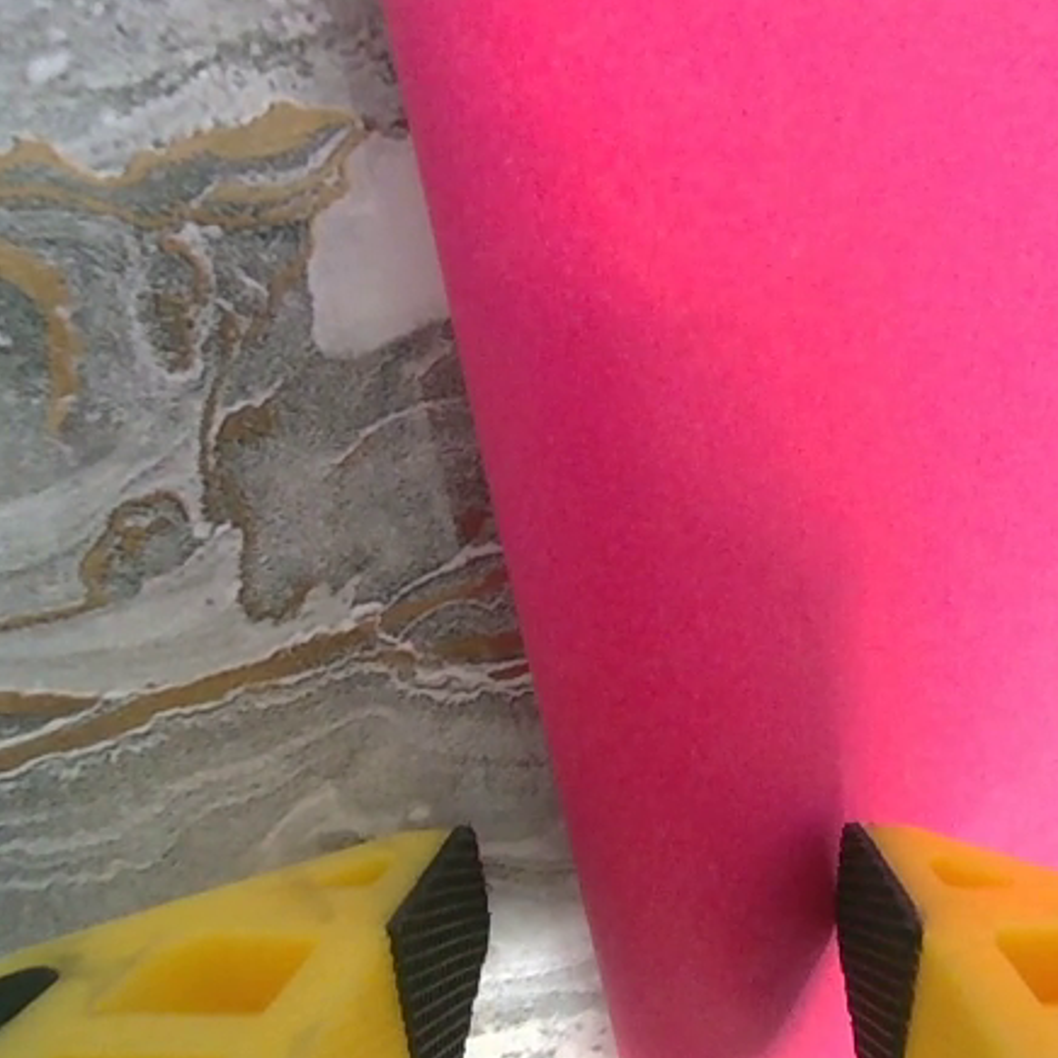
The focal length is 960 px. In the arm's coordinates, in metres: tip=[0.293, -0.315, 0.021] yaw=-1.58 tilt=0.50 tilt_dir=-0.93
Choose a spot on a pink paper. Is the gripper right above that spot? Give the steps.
Pink paper: pixel (801, 214)
Going straight down, the gripper lands at: (656, 876)
Error right in the image: about 0.014 m
Error up in the image: about 0.062 m
Image right, in the arm's axes = (cos(yaw), sin(yaw)) = (cos(-1.58), sin(-1.58)) = (-0.009, -1.000)
Image up, in the arm's axes = (-sin(yaw), cos(yaw)) = (1.000, -0.009)
Move = error right * image right + error up * image up = 0.014 * (-0.009, -1.000) + 0.062 * (1.000, -0.009) = (0.062, -0.015) m
Target = tip + move = (0.293, -0.315) + (0.062, -0.015) = (0.355, -0.330) m
Length of the move = sqrt(0.062^2 + (-0.015)^2) = 0.064 m
Lined up (within 0.02 m)? 0.064 >= 0.02, so no
